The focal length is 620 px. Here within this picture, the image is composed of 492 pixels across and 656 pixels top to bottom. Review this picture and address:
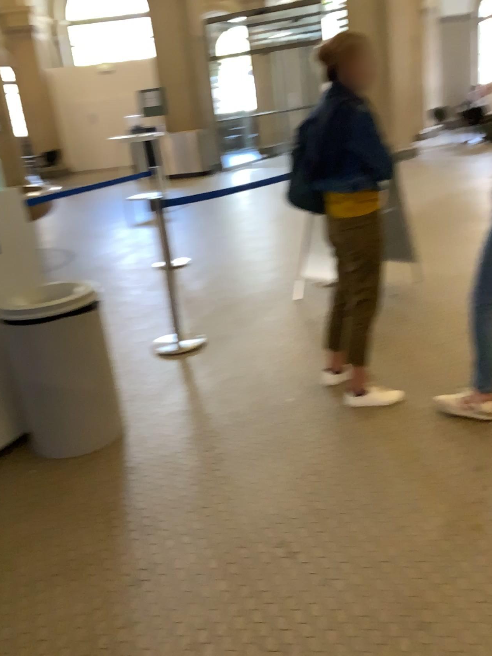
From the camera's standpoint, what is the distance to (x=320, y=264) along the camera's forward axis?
4.94m

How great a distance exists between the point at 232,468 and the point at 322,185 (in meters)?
1.30

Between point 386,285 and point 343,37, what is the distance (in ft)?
7.97

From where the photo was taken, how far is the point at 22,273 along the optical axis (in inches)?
121

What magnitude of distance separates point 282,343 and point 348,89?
5.68 ft

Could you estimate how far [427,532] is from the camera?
6.95ft

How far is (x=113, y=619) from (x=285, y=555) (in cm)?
58

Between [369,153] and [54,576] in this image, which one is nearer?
[54,576]

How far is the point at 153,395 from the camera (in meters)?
3.42

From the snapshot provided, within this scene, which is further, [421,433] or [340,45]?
[421,433]

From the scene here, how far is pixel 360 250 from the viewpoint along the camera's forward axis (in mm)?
2816

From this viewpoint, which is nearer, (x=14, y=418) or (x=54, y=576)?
(x=54, y=576)

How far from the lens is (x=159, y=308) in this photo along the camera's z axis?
4760mm

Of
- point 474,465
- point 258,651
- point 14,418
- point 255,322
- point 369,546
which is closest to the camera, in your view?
point 258,651

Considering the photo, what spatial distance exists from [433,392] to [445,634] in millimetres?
1472

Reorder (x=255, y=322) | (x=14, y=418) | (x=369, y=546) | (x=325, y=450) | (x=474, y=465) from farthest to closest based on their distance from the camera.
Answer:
(x=255, y=322)
(x=14, y=418)
(x=325, y=450)
(x=474, y=465)
(x=369, y=546)

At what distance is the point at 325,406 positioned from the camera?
3032mm

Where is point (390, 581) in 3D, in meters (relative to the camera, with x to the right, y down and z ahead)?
(0.44, 0.78, 1.93)

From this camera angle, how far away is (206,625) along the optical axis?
6.08 feet

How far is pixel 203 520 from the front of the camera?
2329 millimetres

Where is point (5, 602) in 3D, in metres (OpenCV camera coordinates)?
(-0.78, 0.89, 2.06)

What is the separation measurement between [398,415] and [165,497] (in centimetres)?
112

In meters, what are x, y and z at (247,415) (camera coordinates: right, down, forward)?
(0.01, 0.43, 3.05)
